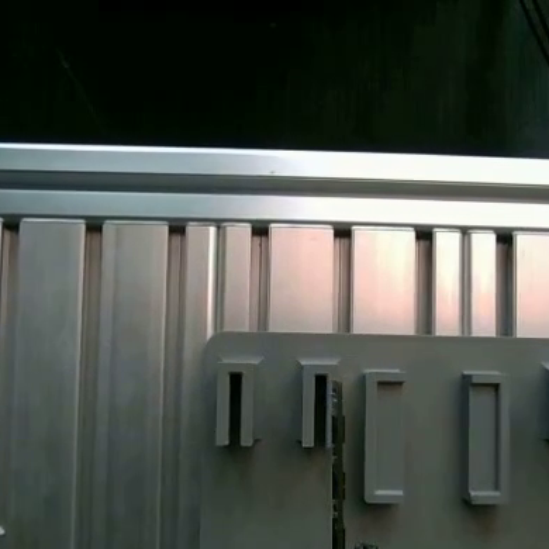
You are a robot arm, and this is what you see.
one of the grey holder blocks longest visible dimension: 5.9 cm
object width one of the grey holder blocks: 1.7 cm
